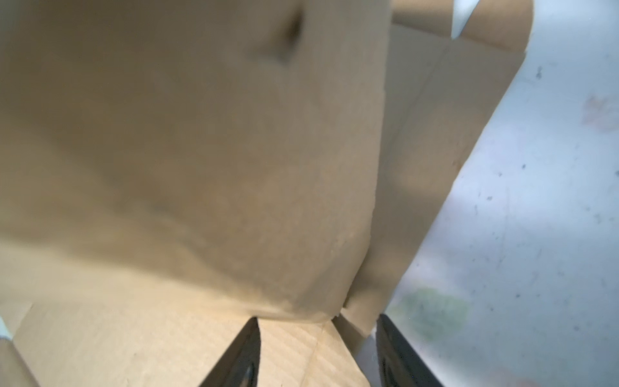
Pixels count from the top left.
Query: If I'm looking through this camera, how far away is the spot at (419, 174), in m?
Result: approx. 0.160 m
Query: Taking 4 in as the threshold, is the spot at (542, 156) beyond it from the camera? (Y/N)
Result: Y
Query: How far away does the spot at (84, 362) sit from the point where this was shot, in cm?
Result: approx. 20.0 cm
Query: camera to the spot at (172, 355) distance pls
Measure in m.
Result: approx. 0.178 m
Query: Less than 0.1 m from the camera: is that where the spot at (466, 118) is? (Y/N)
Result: N
